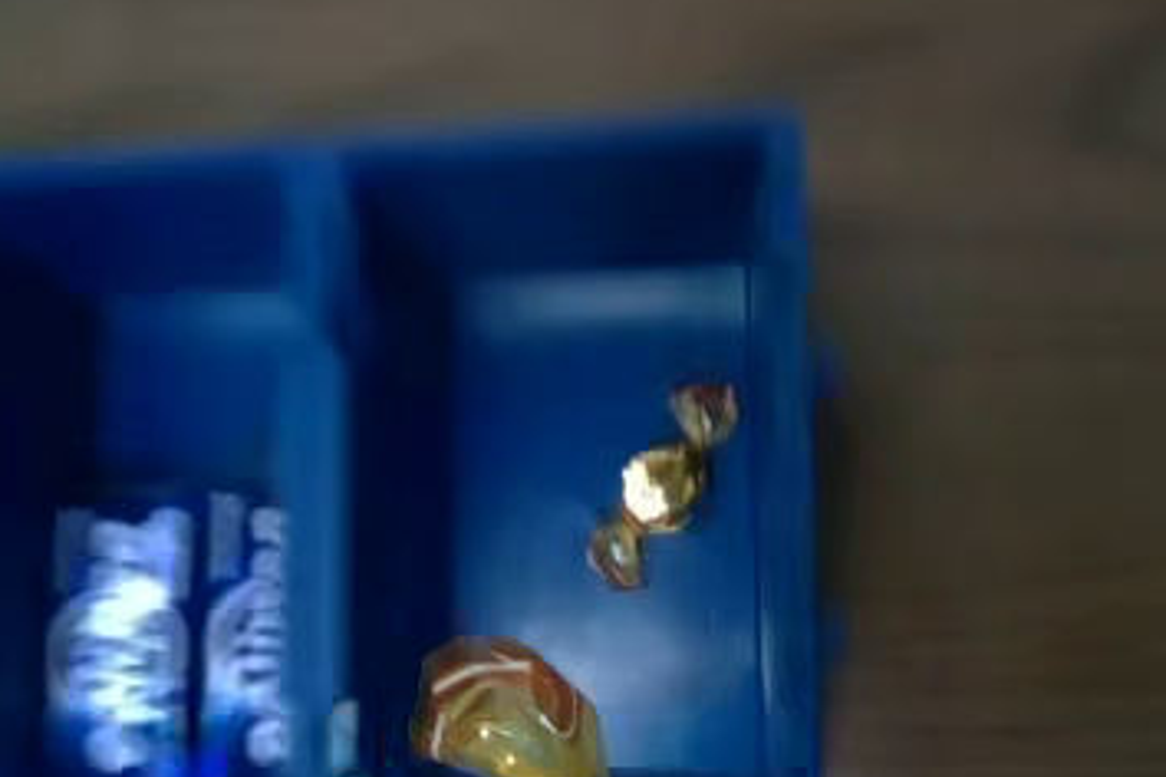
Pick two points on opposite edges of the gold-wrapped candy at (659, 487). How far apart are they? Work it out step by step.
Physical span: about 5.8 cm
Edges: (608, 577), (718, 385)
Span in pixels = sqrt((718 - 608)^2 + (577 - 385)^2) = 221 px
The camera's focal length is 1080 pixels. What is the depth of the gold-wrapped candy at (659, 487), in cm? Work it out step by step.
Distance from the camera = focal length * physical span / span in pixels = 1080 * 5.8 / 221 = 28.3 cm
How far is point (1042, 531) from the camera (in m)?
0.276
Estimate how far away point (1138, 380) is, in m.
0.279
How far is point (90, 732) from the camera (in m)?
0.267
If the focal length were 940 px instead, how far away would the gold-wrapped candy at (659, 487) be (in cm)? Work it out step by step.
Distance from the camera = focal length * physical span / span in pixels = 940 * 5.8 / 221 = 24.7 cm
